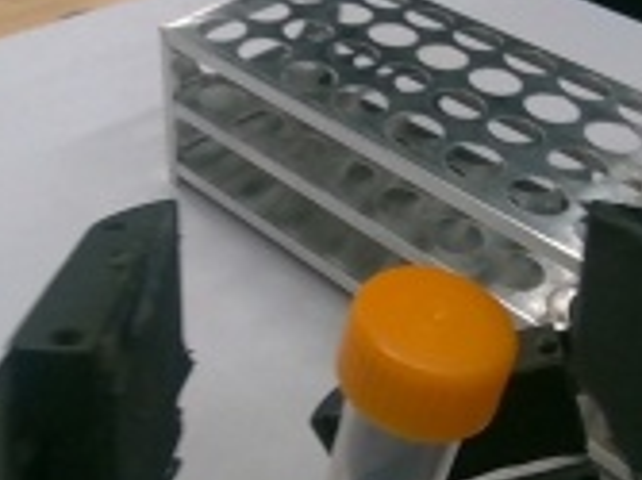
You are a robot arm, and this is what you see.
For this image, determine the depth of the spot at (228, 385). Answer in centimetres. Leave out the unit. 27.8
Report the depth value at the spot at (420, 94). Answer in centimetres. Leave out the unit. 28.6
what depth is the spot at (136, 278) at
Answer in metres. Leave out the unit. 0.083
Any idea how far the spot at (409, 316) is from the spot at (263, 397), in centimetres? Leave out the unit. 17.6
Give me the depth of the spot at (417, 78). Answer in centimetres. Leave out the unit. 30.0
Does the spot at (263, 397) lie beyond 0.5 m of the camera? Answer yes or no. no
